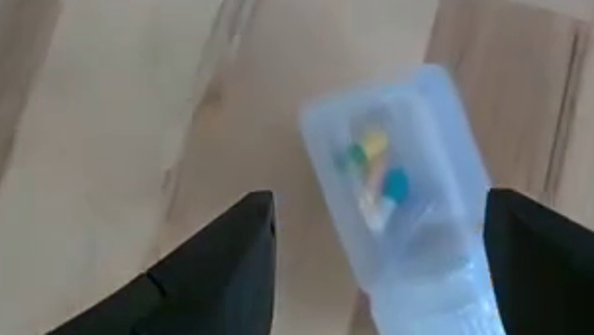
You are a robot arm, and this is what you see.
Camera distance of pixel (436, 265)? Round it.
14 centimeters
Estimate the real-world distance between pixel (428, 126) and pixel (324, 89). Round it.
3 centimeters
What's the depth to pixel (304, 285)? Round it.
15 centimeters
What's the camera depth reading for pixel (383, 281)? Round it.
14 centimeters
In the actual world, pixel (336, 300) is how far from pixel (420, 132)? Round it.
4 centimeters
What is the depth value of pixel (324, 89)? Round it.
15 centimeters
If I'm looking through this camera, how far away is pixel (428, 126)? Round it.
14 centimeters
Guess how far pixel (420, 132) is from the lens. Round it.
14 centimeters
